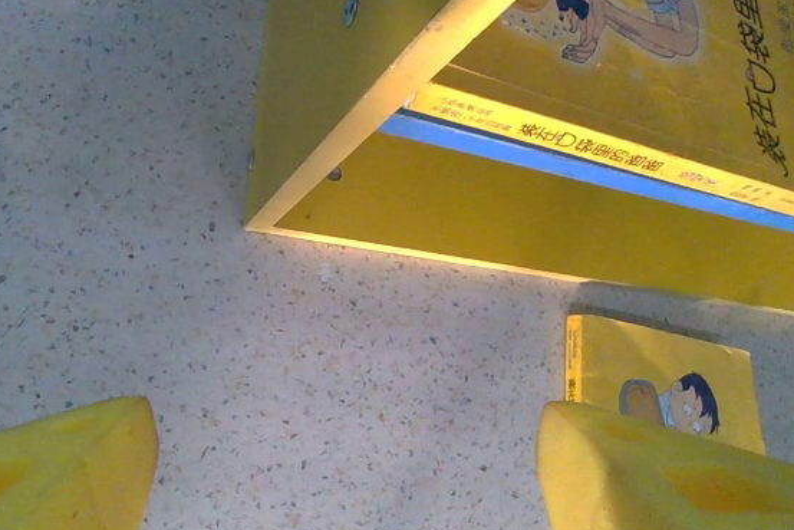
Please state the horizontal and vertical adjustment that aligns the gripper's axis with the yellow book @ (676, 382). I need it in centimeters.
21.1 cm to the right, 17.7 cm down
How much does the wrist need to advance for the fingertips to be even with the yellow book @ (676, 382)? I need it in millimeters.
205 mm
